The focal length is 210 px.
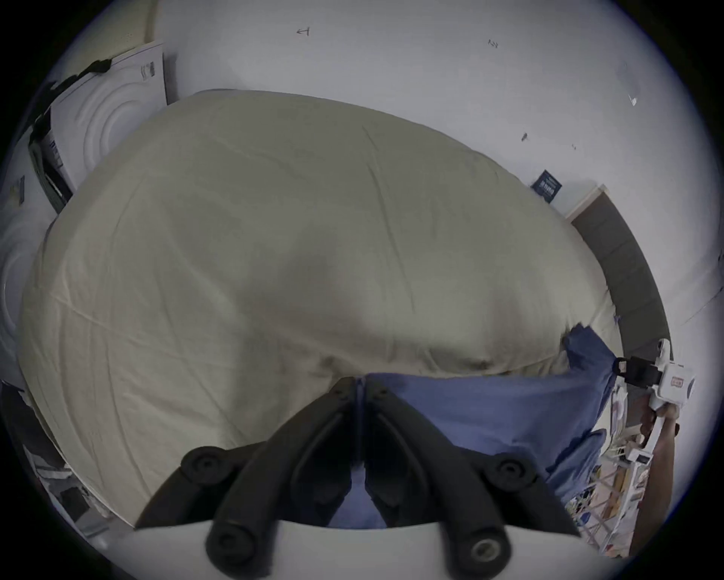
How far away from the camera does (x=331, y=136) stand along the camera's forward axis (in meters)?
0.389

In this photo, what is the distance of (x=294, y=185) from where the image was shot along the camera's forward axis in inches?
11.10

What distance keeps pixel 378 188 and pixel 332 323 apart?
0.241 meters

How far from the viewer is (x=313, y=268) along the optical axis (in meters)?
0.232

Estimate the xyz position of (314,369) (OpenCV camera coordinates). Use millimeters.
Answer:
(-45, 73, 188)

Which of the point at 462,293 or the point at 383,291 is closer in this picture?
the point at 383,291

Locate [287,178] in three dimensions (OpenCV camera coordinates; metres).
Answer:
(-0.116, -0.174, 0.287)

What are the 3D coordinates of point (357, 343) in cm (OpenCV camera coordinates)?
(-0.5, 5.3, 21.0)

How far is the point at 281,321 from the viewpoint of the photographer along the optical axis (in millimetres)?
197

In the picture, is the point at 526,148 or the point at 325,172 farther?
the point at 526,148

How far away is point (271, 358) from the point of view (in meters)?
0.181

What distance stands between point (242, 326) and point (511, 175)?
1056mm

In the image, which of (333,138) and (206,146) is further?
(333,138)

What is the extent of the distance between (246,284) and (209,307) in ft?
0.152

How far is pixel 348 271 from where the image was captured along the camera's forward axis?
9.56 inches

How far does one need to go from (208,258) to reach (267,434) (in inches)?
7.61

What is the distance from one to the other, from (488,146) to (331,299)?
984 mm

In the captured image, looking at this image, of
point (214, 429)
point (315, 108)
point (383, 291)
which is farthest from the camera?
point (315, 108)

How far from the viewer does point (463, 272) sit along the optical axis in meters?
0.299

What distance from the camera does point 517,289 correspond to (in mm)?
329

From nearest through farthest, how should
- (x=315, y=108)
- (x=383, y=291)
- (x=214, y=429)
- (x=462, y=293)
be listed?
(x=214, y=429) → (x=383, y=291) → (x=462, y=293) → (x=315, y=108)

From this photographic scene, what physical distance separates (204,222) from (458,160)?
65.9 cm

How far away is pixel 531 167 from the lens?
0.706m
